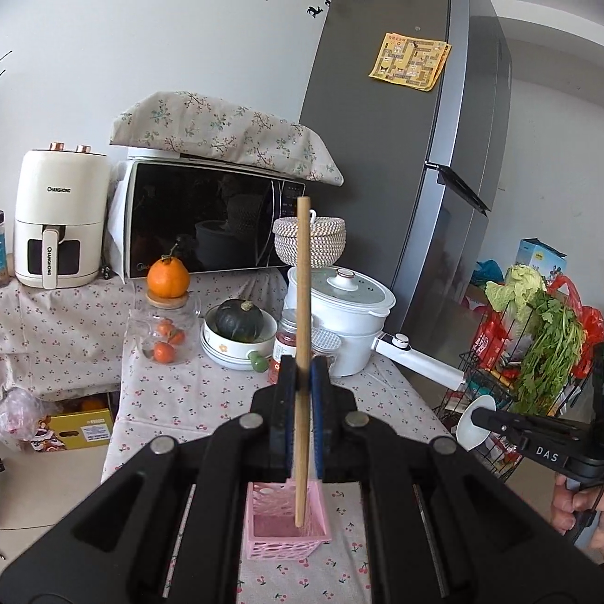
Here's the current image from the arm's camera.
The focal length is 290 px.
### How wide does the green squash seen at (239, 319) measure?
Approximately 0.099 metres

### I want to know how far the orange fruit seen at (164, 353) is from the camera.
Approximately 0.487 metres

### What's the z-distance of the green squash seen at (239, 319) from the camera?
Approximately 0.535 metres

